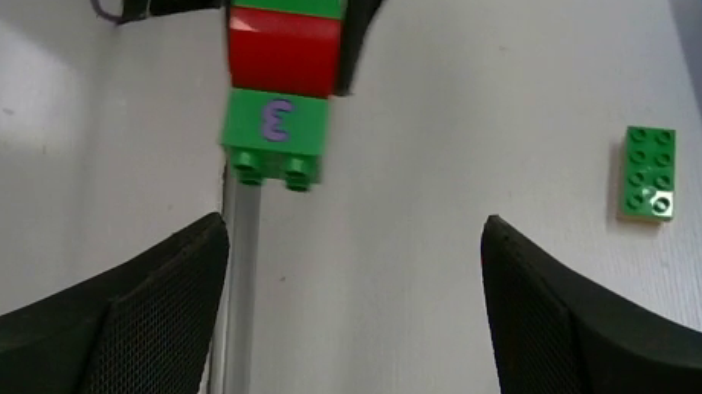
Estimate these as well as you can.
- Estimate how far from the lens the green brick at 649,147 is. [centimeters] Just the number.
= 40.8
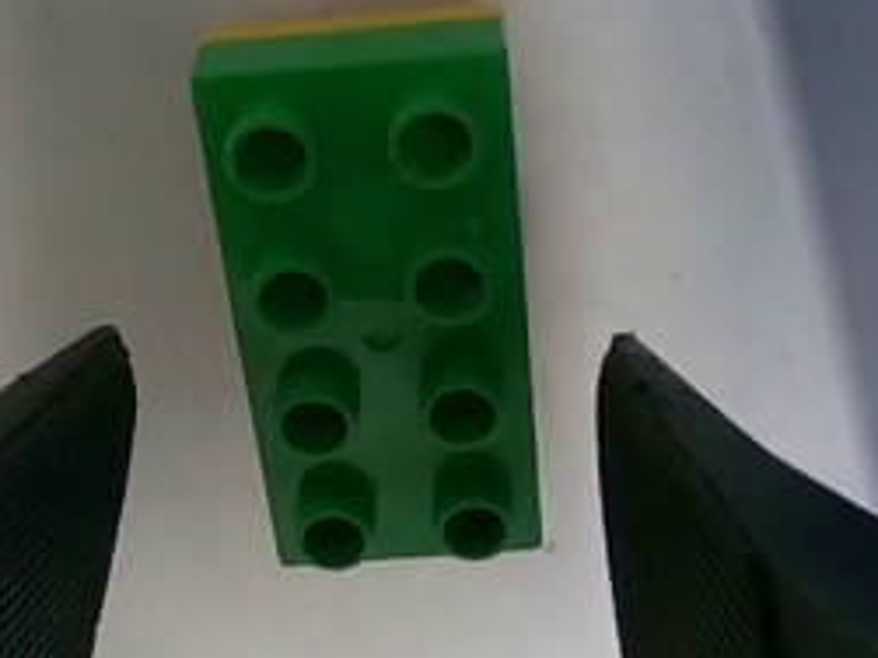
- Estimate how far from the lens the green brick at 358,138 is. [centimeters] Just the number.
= 13.7
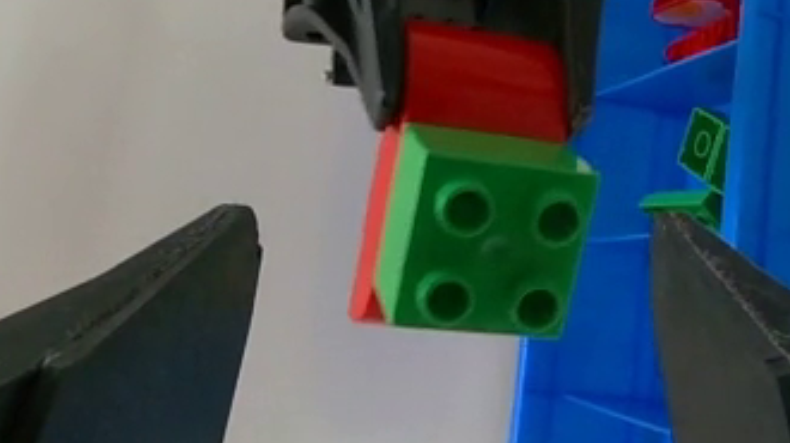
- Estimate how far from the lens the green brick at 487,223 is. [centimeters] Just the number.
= 15.7
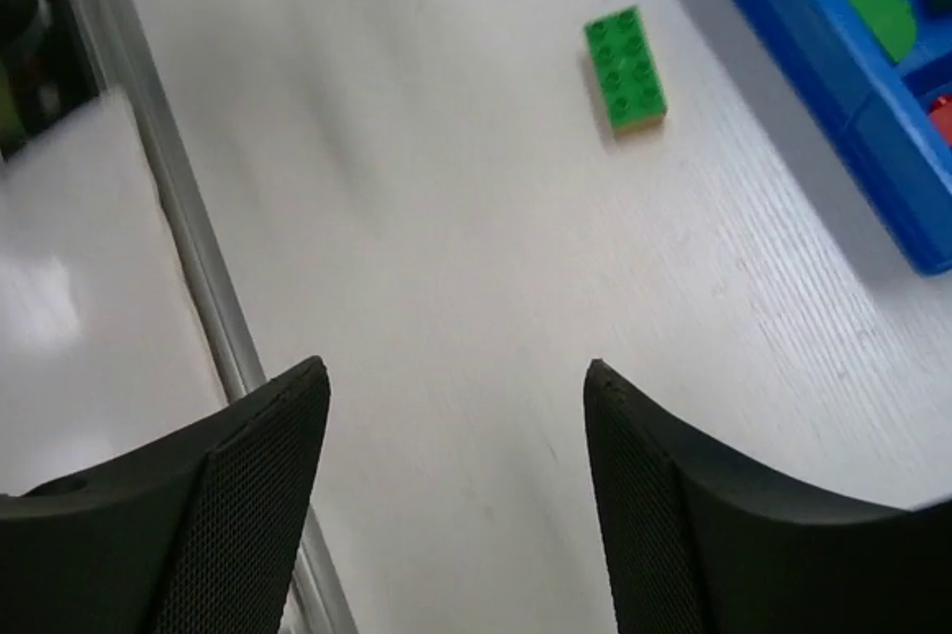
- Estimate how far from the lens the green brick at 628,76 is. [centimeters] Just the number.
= 35.3
